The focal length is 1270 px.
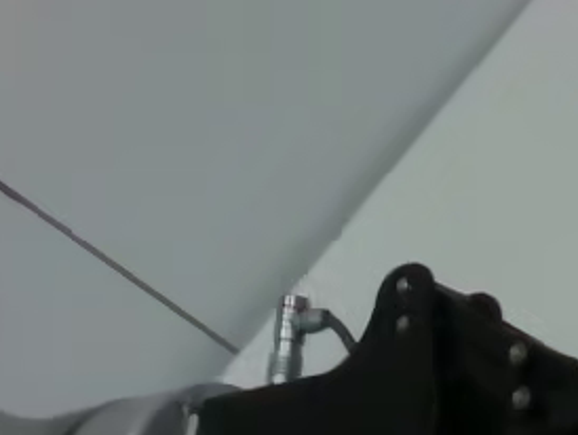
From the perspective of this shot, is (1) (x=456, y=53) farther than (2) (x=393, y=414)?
Yes

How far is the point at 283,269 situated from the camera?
2.715 ft

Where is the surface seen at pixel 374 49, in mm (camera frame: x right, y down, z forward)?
(54, -106, 799)

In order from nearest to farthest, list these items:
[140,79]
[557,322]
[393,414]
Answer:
1. [393,414]
2. [557,322]
3. [140,79]

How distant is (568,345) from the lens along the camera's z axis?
58.2 centimetres

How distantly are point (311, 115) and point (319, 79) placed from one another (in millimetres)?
23

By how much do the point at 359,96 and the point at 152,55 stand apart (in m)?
0.135

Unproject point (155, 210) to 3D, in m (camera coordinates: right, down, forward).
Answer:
(-0.082, -0.005, 0.788)

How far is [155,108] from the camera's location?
2.519 feet

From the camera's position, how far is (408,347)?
0.295m

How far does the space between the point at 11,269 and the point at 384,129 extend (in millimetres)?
247

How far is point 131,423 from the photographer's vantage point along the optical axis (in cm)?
35.7

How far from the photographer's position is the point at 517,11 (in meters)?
0.820

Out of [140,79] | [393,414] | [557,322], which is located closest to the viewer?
[393,414]

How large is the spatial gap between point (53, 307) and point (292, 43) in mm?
217

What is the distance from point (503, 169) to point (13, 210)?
0.287 m

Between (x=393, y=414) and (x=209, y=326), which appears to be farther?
(x=209, y=326)

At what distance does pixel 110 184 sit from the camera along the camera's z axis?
0.774 meters

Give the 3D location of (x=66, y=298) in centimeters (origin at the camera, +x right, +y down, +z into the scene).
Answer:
(-13.5, 5.0, 78.9)

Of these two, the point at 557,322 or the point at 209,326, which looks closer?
the point at 557,322

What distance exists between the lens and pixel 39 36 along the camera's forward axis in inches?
28.92

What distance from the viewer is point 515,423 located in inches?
10.43

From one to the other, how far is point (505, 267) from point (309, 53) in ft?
0.673
